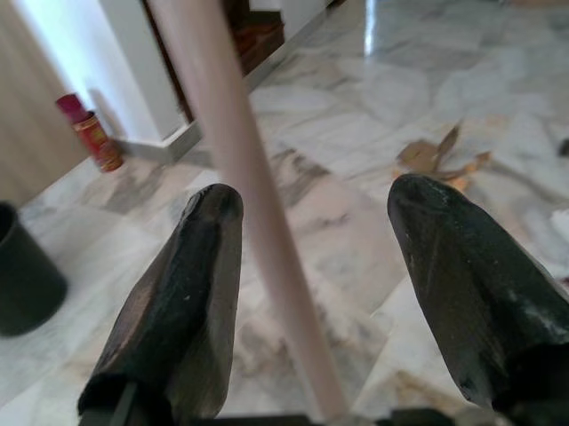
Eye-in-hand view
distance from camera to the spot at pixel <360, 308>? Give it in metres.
About 0.876 metres from the camera.

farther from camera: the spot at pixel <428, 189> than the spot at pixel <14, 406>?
no

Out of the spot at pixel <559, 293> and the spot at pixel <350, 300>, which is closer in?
The spot at pixel <559, 293> is the nearer one.

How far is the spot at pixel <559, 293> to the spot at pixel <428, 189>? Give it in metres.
About 0.036 metres.

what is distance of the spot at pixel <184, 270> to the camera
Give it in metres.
Around 0.061 metres.

